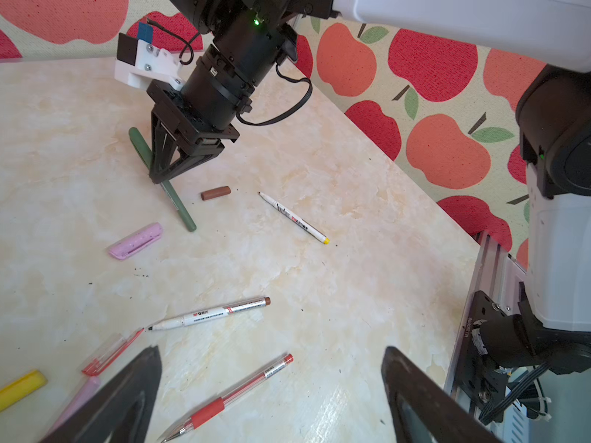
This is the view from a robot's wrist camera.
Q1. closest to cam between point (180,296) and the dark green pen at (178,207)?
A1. point (180,296)

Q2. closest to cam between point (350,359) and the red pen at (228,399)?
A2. the red pen at (228,399)

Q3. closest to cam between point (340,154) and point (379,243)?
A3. point (379,243)

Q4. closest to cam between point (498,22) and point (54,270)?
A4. point (498,22)

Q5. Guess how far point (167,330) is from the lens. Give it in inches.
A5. approx. 9.6 inches

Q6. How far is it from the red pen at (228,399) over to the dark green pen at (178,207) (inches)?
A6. approx. 8.2 inches

